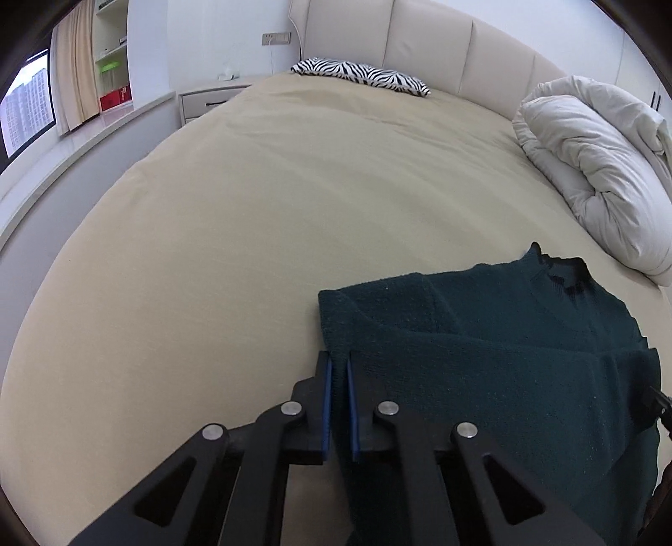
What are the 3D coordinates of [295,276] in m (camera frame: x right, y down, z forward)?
(-0.027, -0.009, 0.171)

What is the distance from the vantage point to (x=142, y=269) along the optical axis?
15.9 cm

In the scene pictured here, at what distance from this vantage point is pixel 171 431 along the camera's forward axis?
0.335 ft

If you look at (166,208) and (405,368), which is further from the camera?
(166,208)

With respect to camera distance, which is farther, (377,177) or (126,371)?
(377,177)

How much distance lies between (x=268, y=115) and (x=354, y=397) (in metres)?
0.48

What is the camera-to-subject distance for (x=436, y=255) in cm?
20.3

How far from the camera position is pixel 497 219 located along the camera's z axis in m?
0.26

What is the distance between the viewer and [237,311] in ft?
0.49

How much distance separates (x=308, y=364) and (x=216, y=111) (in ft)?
1.87

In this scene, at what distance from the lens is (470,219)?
0.811ft

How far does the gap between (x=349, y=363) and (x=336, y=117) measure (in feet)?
1.49

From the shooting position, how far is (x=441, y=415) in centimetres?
11.3

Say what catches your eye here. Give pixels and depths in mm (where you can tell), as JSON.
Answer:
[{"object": "windowsill ledge", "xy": [63, 147]}, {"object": "zebra pillow", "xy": [361, 78], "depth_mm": 804}, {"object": "white rolled duvet", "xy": [597, 168]}, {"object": "sweater", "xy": [504, 345], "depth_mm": 141}, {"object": "beige bed sheet", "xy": [252, 210], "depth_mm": 208}]

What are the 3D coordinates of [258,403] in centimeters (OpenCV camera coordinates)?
(-4.0, 5.8, 12.1)

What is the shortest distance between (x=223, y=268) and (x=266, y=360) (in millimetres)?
75

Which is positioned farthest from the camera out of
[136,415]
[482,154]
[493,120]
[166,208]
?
[493,120]

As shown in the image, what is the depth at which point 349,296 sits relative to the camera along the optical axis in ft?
0.50
